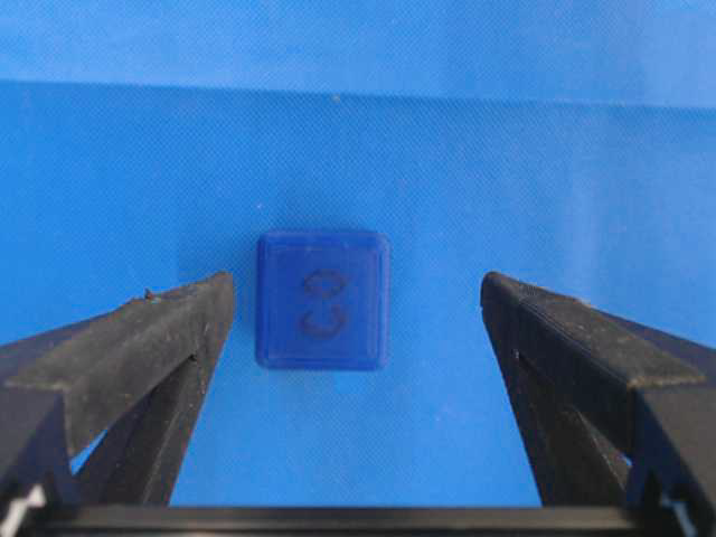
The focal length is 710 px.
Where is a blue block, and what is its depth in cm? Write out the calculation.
Position in the image: (322, 300)
Edge pixels: (322, 231), (322, 369)
Size in the image = 369 - 231 = 138 px
True size ~ 3.9 cm
Distance = focal length * true size / size in the image = 710 * 3.9 / 138 = 20.1 cm
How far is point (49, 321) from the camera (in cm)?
23.7
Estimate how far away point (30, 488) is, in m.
0.088
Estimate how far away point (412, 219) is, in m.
0.241
